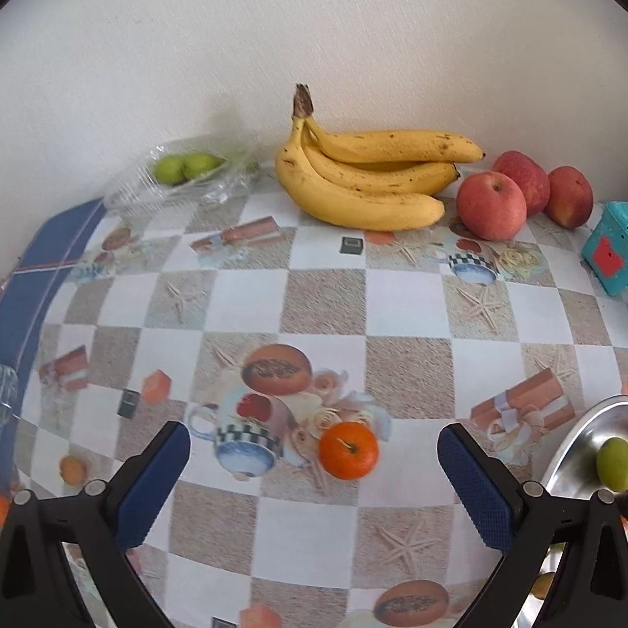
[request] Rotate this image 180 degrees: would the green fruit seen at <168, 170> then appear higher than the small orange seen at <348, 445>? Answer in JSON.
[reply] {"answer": "no"}
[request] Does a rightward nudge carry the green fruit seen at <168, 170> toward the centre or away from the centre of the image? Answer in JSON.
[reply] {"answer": "toward the centre"}
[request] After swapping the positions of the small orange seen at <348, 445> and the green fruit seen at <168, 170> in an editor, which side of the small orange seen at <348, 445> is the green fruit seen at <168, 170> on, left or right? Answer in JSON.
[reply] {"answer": "right"}
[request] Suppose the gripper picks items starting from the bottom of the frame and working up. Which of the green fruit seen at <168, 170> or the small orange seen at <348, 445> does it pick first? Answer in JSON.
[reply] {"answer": "the small orange"}
